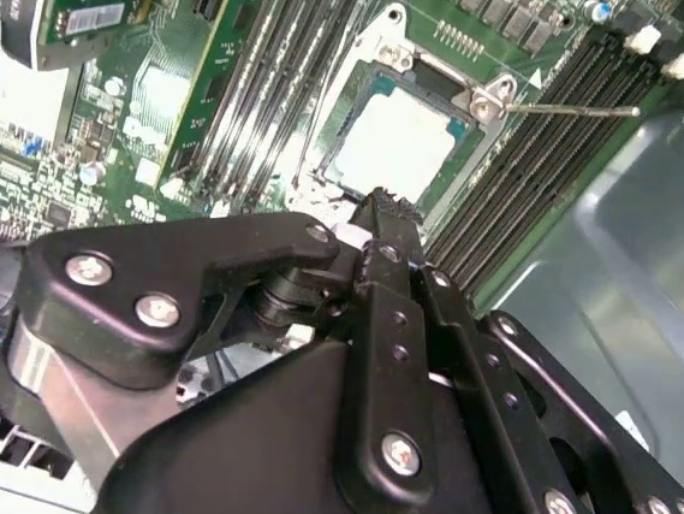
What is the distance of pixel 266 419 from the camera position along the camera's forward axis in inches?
2.59

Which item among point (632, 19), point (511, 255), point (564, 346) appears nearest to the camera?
point (632, 19)

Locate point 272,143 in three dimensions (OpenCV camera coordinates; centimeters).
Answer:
(-3.2, -5.1, 21.7)

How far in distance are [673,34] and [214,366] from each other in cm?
25.4

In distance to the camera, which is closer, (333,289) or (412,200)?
(333,289)

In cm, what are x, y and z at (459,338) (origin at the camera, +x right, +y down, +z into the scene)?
(2.4, 1.7, 9.9)

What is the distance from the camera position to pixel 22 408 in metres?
0.08

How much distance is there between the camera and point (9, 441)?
0.786 ft

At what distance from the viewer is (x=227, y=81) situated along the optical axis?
0.20 m

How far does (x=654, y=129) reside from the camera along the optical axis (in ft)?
0.67

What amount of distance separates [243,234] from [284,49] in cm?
12.6

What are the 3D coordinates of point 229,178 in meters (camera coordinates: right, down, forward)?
(-0.053, -0.037, 0.225)

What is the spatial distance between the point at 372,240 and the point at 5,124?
0.633 ft

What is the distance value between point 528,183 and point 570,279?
0.158 feet

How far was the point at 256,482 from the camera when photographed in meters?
0.06

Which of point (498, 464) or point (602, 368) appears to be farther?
point (602, 368)

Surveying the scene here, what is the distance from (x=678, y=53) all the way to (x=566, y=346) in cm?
12.2

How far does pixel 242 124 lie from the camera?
0.21 m

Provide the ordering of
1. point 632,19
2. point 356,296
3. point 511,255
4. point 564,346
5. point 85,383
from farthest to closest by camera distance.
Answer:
1. point 511,255
2. point 564,346
3. point 632,19
4. point 356,296
5. point 85,383

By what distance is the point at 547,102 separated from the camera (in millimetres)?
202

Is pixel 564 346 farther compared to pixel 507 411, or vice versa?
pixel 564 346

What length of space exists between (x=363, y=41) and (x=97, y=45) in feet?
0.33

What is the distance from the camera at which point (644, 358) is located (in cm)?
16.1
